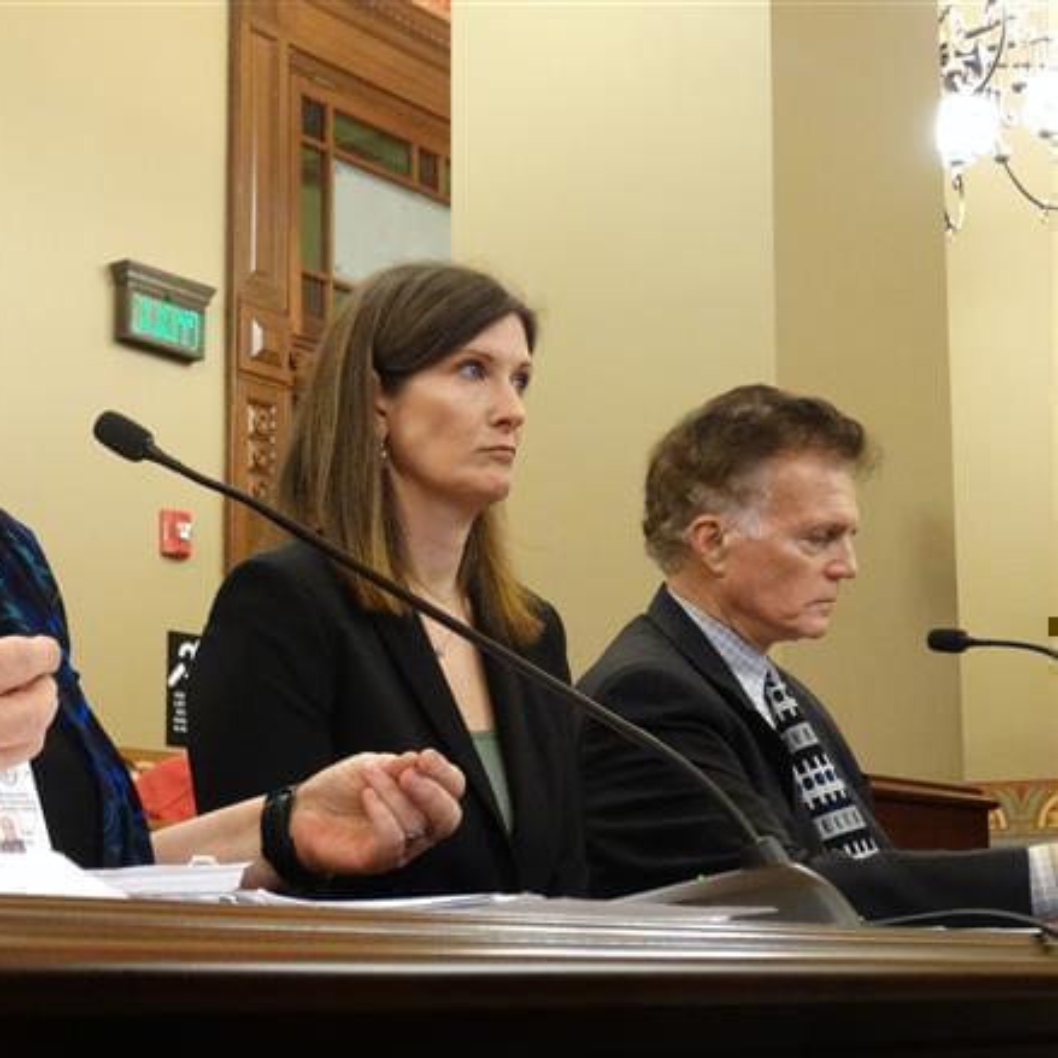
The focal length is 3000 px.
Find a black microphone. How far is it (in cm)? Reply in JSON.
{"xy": [714, 890], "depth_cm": 156.2}
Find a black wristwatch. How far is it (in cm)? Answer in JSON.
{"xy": [283, 839], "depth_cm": 178.2}
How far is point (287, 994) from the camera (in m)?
1.142
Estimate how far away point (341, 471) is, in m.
2.417
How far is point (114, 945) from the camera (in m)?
1.108
